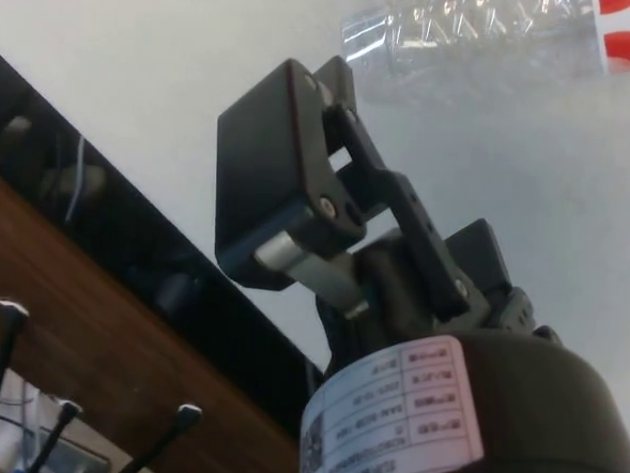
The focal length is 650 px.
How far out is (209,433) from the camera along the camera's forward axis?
926mm

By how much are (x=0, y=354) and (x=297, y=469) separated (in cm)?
41.8

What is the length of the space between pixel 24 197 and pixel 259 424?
0.41m

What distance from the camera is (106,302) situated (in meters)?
0.74

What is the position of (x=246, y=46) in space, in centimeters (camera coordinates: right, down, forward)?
(-4.0, -11.1, 38.3)

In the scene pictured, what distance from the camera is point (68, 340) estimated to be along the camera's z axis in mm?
849

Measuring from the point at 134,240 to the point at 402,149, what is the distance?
0.33 metres

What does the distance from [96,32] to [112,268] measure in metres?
0.34

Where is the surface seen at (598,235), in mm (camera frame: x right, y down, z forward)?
(175, 0, 401)

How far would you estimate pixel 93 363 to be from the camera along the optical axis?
0.88 m

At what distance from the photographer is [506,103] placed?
1.166 feet

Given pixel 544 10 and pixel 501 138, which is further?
pixel 501 138

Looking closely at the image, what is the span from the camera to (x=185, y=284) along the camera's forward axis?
682mm

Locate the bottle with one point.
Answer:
(483, 32)

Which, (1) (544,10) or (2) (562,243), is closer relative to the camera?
(1) (544,10)

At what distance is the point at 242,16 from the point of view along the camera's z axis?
0.37 meters

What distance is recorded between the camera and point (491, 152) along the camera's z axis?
0.38 metres
